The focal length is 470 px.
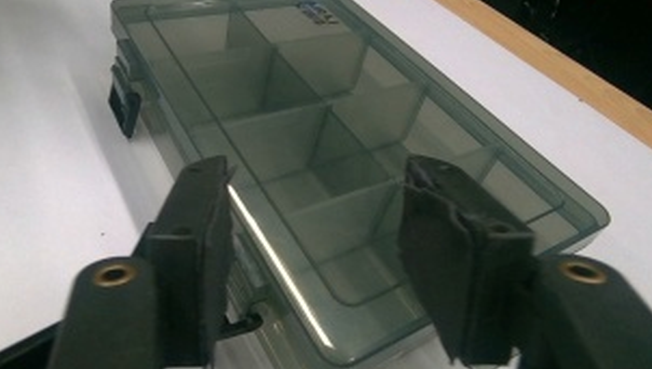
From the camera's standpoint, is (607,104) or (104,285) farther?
(607,104)

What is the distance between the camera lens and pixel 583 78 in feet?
1.387

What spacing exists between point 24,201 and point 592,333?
0.195 m

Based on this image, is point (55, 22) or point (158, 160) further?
point (55, 22)

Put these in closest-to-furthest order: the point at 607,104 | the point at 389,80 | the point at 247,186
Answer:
the point at 247,186 → the point at 389,80 → the point at 607,104

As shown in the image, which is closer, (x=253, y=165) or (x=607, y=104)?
(x=253, y=165)

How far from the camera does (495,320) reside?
0.081 m

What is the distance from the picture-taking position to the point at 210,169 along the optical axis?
9.4 centimetres

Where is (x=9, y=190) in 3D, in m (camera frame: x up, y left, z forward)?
(-0.003, 0.131, 0.181)

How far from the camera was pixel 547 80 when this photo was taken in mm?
356

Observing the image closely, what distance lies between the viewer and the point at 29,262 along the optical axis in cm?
16.3

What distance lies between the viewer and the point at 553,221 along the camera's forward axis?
0.618ft

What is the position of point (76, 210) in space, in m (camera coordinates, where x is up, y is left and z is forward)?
(-0.011, 0.102, 0.183)

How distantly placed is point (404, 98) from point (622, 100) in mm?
274

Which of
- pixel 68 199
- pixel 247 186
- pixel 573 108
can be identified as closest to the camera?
pixel 247 186

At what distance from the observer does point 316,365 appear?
0.415 ft

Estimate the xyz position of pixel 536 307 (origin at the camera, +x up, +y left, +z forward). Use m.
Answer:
(-0.018, -0.030, 0.072)

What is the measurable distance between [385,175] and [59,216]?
0.131 metres

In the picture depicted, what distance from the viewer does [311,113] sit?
0.200 meters

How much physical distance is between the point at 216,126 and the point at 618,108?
1.168 ft

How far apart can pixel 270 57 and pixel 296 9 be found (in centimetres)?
5.3

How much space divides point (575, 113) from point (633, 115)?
9.5 cm

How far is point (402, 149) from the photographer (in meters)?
0.261
